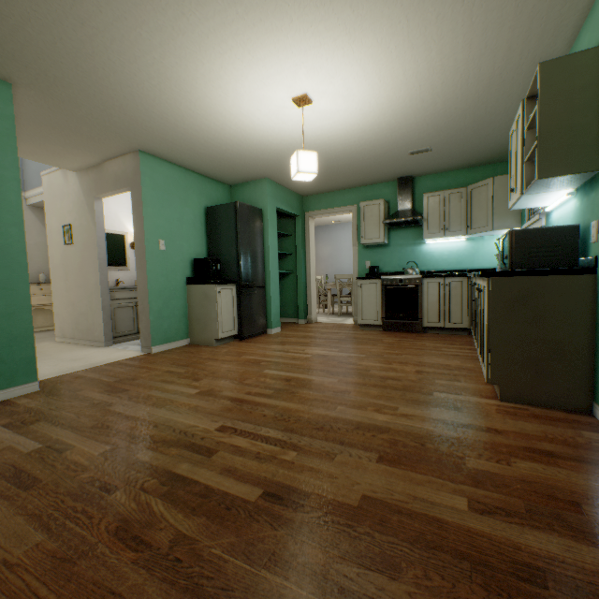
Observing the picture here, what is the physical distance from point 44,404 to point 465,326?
4.75 metres

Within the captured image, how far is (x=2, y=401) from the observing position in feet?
7.61

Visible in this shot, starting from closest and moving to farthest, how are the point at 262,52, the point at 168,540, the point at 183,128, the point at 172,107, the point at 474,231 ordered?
the point at 168,540 → the point at 262,52 → the point at 172,107 → the point at 183,128 → the point at 474,231

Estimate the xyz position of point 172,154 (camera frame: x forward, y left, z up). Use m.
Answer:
(3.80, 1.61, 1.83)

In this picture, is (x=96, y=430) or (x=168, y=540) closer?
(x=168, y=540)

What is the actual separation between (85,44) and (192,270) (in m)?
2.68

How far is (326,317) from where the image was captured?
267 inches

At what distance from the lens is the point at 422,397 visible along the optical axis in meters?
2.16

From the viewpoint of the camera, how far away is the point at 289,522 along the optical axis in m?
1.08

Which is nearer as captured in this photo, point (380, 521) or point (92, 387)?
point (380, 521)

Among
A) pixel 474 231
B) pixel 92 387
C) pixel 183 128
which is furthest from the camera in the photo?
pixel 474 231

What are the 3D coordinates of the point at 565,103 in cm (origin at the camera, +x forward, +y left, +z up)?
(179, -159, 117)

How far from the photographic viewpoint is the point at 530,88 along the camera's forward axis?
6.75 ft

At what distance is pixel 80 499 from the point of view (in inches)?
48.5

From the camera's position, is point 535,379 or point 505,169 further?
point 505,169

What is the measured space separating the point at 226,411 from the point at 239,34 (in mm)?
2512

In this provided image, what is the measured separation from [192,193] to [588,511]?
4.78 meters

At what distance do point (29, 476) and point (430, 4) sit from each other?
3.33m

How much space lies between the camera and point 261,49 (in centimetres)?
211

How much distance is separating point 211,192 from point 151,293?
1.91 meters

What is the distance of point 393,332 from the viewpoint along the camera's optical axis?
470cm

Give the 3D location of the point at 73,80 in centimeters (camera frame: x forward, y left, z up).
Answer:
(238, 180, 174)

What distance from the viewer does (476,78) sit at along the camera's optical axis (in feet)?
8.18
